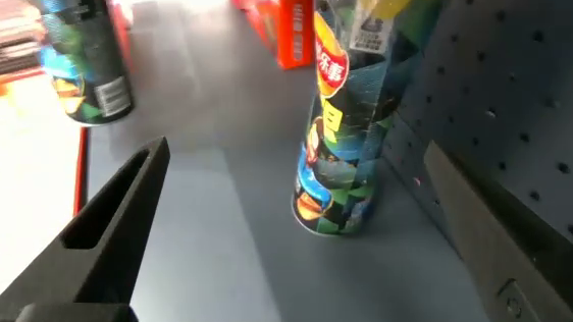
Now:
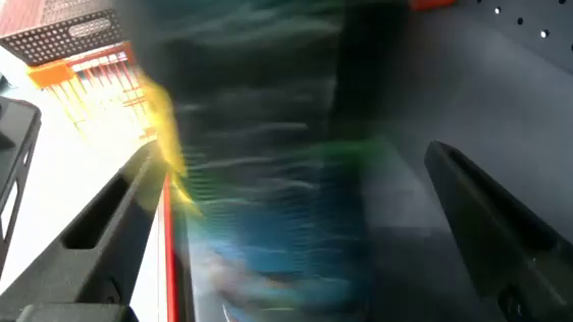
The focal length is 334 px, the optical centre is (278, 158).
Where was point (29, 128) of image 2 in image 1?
out of view
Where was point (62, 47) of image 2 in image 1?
out of view
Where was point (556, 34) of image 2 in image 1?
hidden
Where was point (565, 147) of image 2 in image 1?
hidden
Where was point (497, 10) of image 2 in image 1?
hidden
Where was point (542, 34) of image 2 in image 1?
hidden
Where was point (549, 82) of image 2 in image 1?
hidden
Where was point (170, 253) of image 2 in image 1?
hidden
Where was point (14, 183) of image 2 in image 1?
out of view
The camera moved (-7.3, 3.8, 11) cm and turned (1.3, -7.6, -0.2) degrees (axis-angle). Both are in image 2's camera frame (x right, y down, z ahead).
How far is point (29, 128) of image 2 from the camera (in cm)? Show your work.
In image 1: out of view, so can't triangulate
Estimated depth ~ 43.3 cm
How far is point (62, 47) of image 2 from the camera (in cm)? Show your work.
In image 1: out of view, so can't triangulate
Estimated depth ~ 63.2 cm
